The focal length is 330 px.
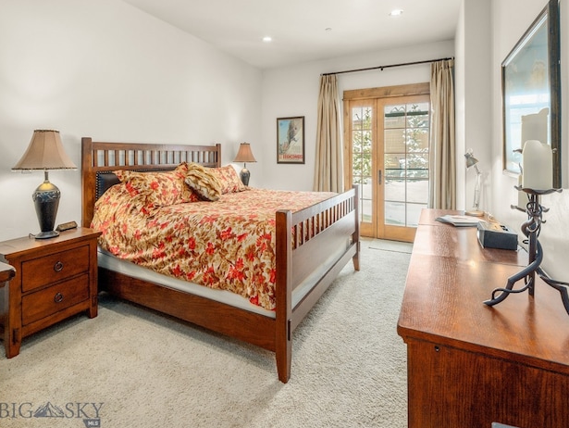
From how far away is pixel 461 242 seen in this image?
5.78 feet

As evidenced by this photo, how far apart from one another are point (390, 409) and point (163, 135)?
340 centimetres

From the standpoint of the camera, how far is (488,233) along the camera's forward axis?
5.39 feet

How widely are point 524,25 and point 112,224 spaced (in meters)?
3.09

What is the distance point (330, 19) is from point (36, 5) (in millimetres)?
2757

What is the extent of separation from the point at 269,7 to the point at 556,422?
151 inches

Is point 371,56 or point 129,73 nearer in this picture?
point 129,73

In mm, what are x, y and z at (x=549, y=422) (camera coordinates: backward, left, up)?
(-753, -605, -477)

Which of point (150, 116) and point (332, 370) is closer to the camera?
point (332, 370)

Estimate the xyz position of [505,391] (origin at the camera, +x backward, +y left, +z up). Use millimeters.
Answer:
(-786, -527, -422)

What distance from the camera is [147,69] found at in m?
3.55

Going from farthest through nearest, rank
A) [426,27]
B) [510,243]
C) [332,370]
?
[426,27] > [332,370] > [510,243]

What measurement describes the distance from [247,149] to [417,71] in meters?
2.61

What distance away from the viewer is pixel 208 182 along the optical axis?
10.5ft

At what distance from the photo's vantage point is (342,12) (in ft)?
11.6

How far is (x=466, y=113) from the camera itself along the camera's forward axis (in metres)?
2.92

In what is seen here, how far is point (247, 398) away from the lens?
5.71ft

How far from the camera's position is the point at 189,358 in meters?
2.09

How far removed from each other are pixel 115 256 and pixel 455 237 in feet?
8.17

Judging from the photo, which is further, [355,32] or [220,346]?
[355,32]

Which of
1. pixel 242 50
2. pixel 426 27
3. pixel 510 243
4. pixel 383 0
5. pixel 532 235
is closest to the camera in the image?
pixel 532 235

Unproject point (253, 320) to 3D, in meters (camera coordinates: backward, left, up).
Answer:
(-1.97, 0.19, -0.63)

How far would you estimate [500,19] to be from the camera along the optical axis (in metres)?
2.42
